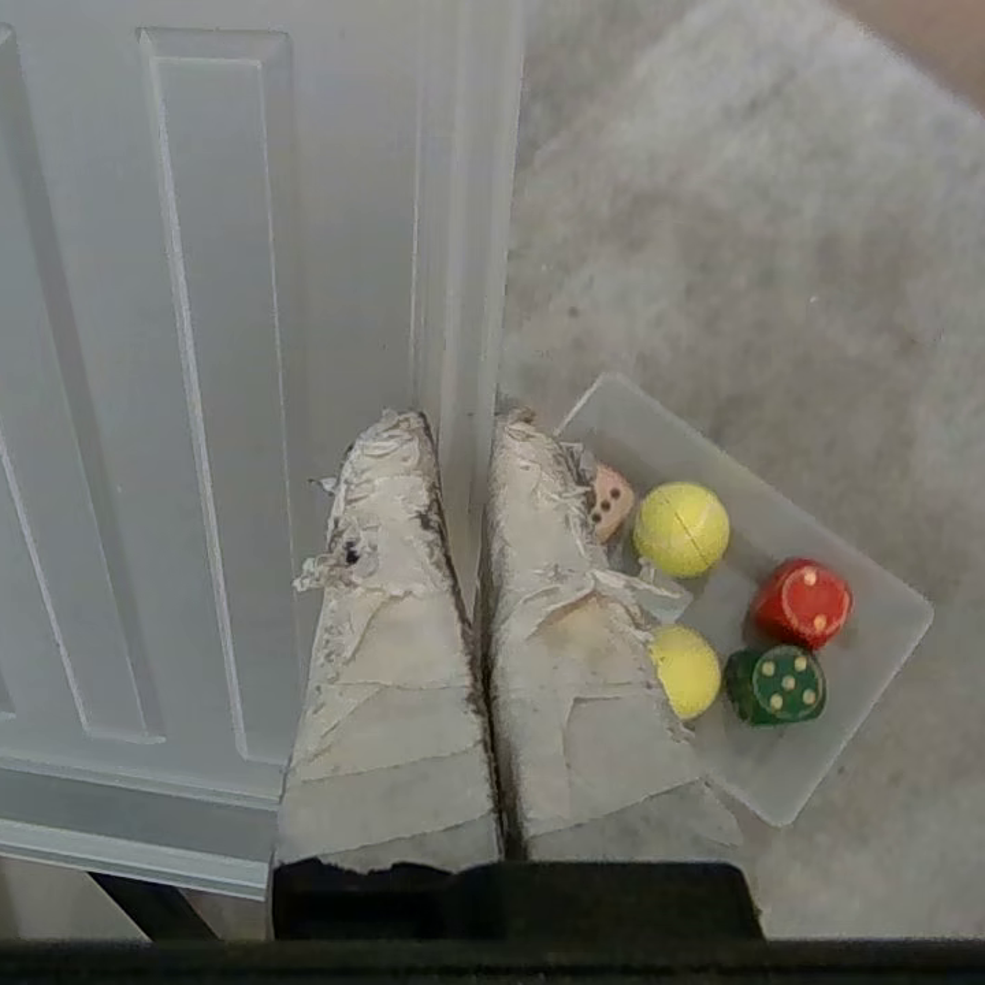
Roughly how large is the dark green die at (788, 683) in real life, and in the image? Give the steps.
True size ≈ 6.0 cm
Opposite edges: (726, 691), (823, 680)
Size in the image = √((823 − 726)² + (691 − 680)²) = 98 px
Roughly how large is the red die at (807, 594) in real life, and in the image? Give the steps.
True size ≈ 5.5 cm
Opposite edges: (785, 640), (822, 565)
Size in the image = √((822 − 785)² + (640 − 565)²) = 84 px
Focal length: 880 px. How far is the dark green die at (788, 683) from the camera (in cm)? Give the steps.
Depth = focal length × true size ÷ size in the image = 880 × 6.0 ÷ 98 = 53.9 cm
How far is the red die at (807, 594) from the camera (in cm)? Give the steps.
Depth = focal length × true size ÷ size in the image = 880 × 5.5 ÷ 84 = 57.6 cm
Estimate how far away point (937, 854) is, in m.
0.58
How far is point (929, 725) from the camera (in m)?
0.60
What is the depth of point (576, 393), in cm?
67.2
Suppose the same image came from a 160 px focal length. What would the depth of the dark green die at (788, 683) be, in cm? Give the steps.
Depth = focal length × true size ÷ size in the image = 160 × 6.0 ÷ 98 = 9.8 cm
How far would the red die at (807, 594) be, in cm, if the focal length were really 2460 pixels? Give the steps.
Depth = focal length × true size ÷ size in the image = 2460 × 5.5 ÷ 84 = 161.1 cm
